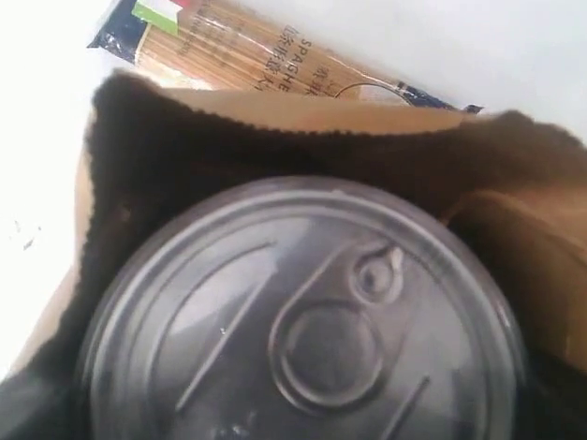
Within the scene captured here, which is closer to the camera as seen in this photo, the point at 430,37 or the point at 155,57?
the point at 155,57

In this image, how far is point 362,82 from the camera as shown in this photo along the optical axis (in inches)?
13.77

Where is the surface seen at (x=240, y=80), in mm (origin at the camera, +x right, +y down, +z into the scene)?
(-40, -103, 338)

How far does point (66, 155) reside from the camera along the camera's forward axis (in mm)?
353

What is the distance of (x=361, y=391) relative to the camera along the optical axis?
0.253 feet

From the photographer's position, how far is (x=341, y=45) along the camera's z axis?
372 millimetres

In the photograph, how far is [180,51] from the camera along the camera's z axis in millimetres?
336

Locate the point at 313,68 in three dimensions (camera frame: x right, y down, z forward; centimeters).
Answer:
(1.5, -11.4, 34.2)

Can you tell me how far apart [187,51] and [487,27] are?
252 millimetres

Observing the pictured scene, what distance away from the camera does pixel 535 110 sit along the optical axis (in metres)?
0.386

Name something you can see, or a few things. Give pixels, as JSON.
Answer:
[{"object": "silver-lidded clear can", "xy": [304, 324]}]

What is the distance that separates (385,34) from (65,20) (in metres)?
0.255

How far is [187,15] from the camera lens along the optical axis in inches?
13.05

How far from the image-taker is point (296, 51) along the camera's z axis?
34.0cm

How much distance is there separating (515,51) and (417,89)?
0.102m

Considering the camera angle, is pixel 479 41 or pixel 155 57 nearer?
pixel 155 57

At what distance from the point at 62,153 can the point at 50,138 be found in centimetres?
1.5
